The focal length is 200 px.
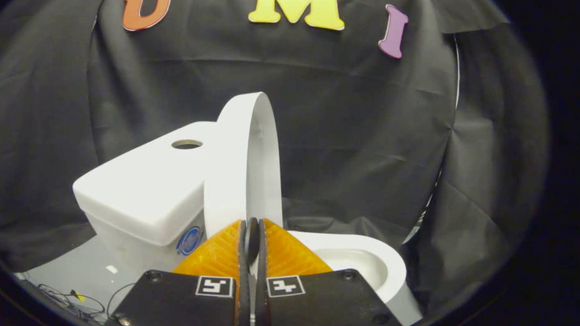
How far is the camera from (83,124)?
554mm

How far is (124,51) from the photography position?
523 millimetres

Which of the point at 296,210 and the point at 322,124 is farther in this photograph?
the point at 296,210

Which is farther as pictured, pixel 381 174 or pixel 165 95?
pixel 381 174

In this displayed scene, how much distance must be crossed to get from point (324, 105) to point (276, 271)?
81.5 centimetres

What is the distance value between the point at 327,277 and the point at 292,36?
33.40 inches

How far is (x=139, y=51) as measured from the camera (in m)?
0.571

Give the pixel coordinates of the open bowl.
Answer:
[371,265]

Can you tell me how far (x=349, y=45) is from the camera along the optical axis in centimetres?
67.5

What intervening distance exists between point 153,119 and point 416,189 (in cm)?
132.2

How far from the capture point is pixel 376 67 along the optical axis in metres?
0.723

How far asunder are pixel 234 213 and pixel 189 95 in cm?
80.9

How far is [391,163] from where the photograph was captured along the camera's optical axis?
88.7 cm

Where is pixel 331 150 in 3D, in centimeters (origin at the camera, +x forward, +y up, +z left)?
(91.3, 6.2, -19.4)

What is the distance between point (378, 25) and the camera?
59.8 centimetres

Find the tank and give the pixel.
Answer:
(142,191)

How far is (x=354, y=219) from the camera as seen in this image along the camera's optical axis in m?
1.032

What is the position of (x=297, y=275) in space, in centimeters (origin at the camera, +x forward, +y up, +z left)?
(7.3, -5.6, -0.6)

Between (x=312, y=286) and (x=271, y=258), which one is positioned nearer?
(x=312, y=286)
